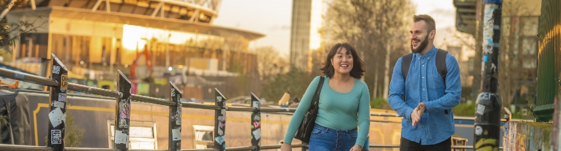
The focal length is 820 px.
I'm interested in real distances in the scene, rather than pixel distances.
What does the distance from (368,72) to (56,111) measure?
5036cm

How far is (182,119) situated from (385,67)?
3523 centimetres

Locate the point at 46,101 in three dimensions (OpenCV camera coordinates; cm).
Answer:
(-493, 55, 1733)

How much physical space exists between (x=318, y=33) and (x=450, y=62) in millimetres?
49774

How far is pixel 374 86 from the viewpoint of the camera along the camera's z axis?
194 feet

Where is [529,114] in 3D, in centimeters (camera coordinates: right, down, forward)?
(311, 49, 1027)

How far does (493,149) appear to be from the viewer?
6.28 meters

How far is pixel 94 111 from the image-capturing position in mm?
18188

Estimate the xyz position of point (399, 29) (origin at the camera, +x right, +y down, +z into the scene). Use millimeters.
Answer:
(7858, -3044, 54219)

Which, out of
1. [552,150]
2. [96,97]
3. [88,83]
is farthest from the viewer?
[88,83]

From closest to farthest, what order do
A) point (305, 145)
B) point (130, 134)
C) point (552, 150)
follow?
1. point (552, 150)
2. point (305, 145)
3. point (130, 134)

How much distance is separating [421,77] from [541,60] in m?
2.91

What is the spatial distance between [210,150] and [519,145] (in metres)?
4.06

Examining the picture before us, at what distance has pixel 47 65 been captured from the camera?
89.9 ft

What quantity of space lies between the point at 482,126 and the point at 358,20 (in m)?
46.6

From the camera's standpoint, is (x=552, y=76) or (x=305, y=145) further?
(x=305, y=145)

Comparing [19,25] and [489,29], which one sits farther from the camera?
[19,25]

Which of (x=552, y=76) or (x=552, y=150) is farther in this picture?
(x=552, y=76)

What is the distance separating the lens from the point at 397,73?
6.69 meters

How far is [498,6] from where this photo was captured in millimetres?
6285

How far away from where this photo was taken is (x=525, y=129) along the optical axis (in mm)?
5844

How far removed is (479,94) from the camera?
20.6ft

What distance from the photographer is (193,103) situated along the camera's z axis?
922 centimetres
